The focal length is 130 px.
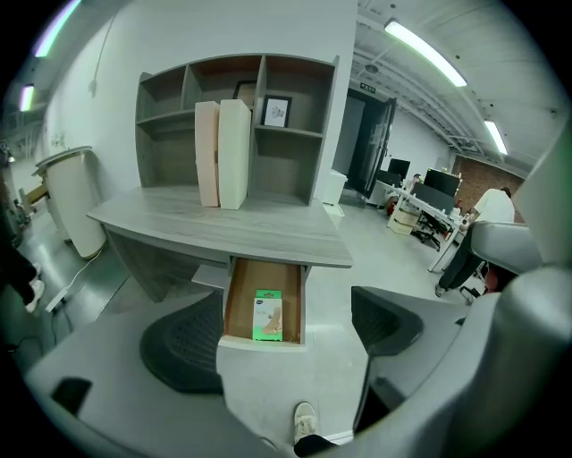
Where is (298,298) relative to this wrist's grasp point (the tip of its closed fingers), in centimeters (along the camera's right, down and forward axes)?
(2.1, 13.7, 22.5)

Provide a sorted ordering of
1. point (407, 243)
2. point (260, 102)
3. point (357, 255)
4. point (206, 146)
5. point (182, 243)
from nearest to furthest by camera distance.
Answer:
point (182, 243) → point (206, 146) → point (260, 102) → point (357, 255) → point (407, 243)

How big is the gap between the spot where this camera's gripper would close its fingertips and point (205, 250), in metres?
0.239

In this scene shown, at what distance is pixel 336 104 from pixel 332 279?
123.1 centimetres

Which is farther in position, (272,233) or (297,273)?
(297,273)

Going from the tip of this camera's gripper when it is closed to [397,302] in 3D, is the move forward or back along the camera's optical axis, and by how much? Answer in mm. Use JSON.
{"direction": "back", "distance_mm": 61}

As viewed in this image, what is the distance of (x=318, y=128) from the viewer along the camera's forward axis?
501 millimetres

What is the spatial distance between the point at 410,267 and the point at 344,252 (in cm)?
200.1

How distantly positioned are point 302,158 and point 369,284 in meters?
1.261

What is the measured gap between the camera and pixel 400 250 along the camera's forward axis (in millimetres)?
1758

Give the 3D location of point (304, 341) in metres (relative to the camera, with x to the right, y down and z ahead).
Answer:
(0.038, 0.251, 0.244)

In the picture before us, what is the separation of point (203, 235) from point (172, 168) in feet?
1.966

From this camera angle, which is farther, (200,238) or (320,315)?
(320,315)

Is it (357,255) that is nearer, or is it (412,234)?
(357,255)

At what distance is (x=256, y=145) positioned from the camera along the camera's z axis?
1.615 ft

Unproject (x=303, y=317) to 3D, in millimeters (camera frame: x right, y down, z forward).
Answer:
(38, 209, 279)

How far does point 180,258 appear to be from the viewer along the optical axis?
715 mm

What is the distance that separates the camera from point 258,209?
45.3 centimetres

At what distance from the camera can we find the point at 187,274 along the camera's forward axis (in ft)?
2.135

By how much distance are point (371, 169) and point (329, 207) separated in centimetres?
259.7

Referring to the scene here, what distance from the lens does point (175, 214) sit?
0.348m

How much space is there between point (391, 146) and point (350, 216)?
87.90 inches

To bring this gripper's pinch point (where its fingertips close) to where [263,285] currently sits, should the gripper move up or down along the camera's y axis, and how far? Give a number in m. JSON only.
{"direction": "down", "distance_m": 0.113}

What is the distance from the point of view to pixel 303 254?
290 mm

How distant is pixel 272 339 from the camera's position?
0.266 meters

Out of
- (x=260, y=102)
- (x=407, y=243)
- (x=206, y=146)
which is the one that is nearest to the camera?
(x=206, y=146)

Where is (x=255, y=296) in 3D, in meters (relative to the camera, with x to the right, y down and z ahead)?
(-0.087, 0.191, 0.342)
